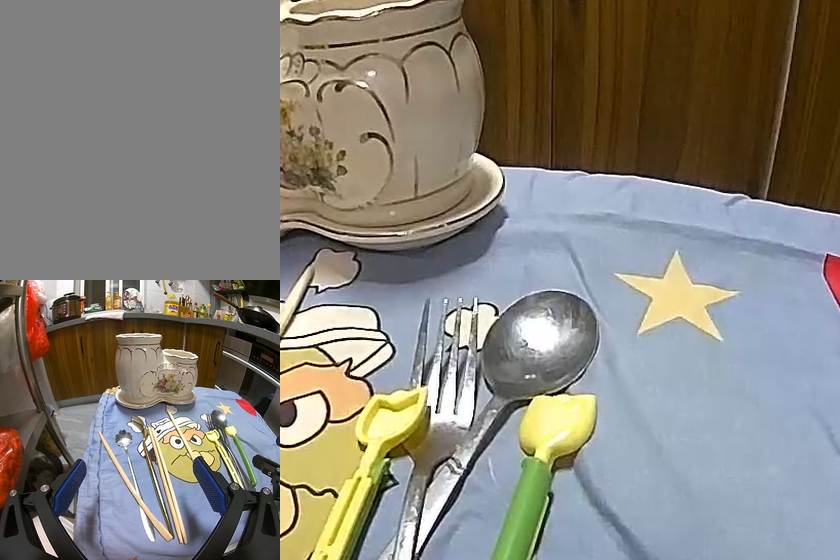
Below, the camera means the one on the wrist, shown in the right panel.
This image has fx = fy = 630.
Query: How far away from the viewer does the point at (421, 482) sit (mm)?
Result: 179mm
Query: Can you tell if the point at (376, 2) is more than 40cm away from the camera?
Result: no
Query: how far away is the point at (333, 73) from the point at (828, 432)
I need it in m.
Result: 0.226m
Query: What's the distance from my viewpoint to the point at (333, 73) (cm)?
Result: 22.7cm
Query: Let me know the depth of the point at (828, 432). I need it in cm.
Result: 20.1cm
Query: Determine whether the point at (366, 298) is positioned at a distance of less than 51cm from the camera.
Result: yes
